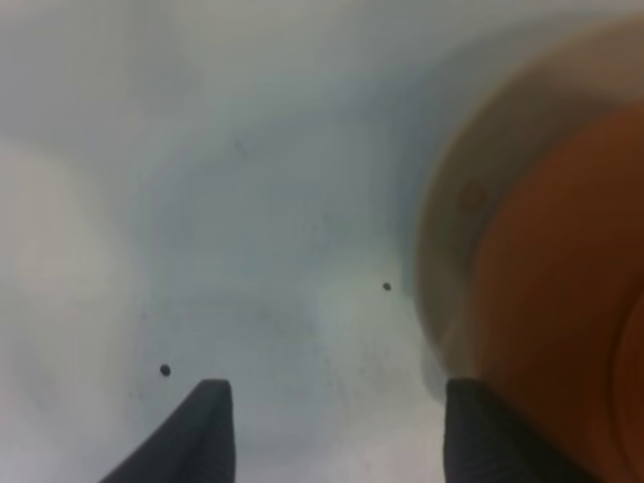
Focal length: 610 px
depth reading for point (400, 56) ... 0.145 m.
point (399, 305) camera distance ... 0.163 m.
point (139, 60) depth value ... 0.153 m.
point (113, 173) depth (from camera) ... 0.162 m.
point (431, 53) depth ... 0.144 m.
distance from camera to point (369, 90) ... 0.148 m.
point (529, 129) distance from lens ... 0.144 m.
